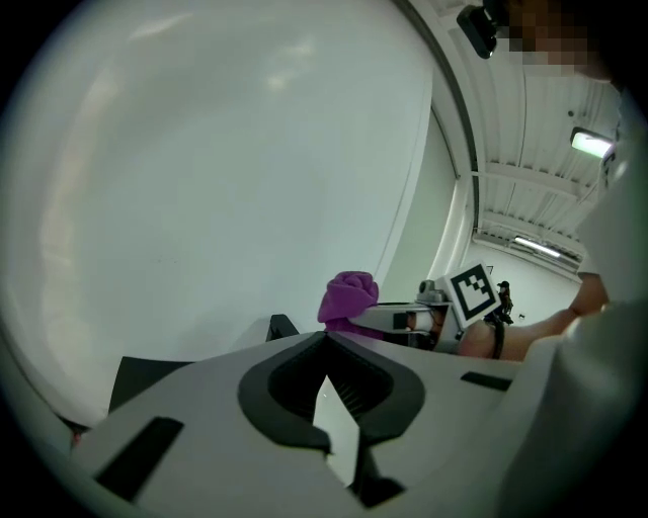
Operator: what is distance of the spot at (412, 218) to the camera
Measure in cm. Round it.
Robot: 104 centimeters.
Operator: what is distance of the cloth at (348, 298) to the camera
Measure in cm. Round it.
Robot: 18 centimeters.
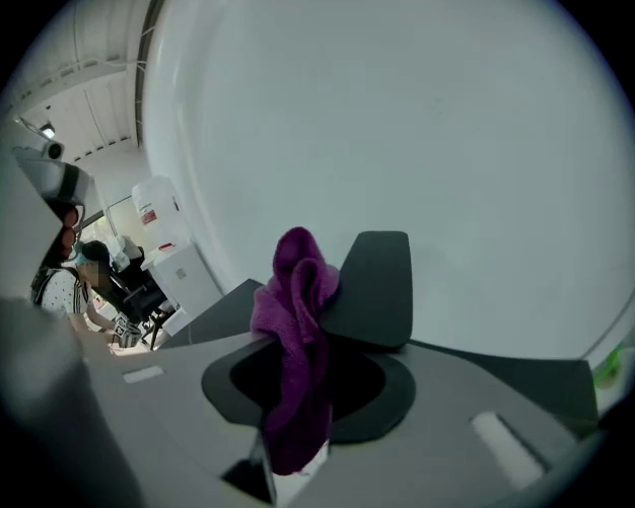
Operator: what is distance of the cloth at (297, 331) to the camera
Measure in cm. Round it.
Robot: 9 centimeters.
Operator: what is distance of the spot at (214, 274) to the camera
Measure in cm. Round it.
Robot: 87 centimeters.
